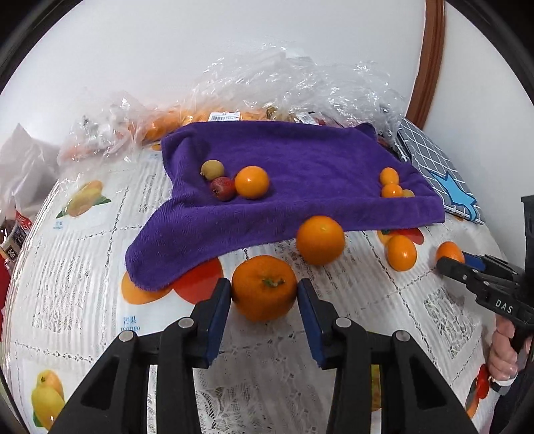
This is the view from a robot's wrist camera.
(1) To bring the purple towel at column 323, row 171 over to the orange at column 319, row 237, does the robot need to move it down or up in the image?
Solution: down
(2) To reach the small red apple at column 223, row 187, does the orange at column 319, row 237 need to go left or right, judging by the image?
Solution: left
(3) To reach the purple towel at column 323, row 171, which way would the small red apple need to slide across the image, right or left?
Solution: right
